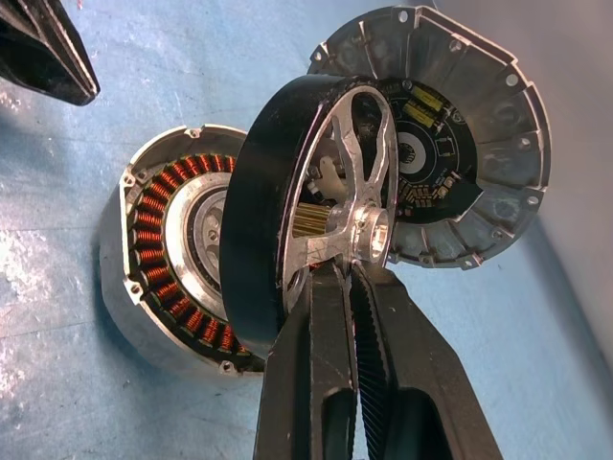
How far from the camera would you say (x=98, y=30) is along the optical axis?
0.17 m

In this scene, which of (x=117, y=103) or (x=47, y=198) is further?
(x=117, y=103)

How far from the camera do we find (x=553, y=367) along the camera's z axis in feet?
1.17

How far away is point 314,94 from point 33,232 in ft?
0.34

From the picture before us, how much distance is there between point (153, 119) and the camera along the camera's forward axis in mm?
171

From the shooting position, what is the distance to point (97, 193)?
14.2 centimetres

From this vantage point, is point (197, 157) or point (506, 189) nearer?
point (506, 189)

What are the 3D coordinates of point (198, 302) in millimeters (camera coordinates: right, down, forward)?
(-34, 23, 121)

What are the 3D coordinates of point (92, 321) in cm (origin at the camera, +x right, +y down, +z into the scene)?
(-7.0, 3.0, 12.4)

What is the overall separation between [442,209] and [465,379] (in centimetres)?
8.0

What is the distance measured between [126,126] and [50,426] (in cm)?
11.5

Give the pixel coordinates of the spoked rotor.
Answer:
(306, 205)

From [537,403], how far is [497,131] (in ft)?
0.97

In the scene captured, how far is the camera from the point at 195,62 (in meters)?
0.20

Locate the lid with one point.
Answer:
(460, 144)

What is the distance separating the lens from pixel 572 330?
1.422 feet

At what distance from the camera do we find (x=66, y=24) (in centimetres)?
11.3

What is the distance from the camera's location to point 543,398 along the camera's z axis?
1.041 ft

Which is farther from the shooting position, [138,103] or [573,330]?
[573,330]
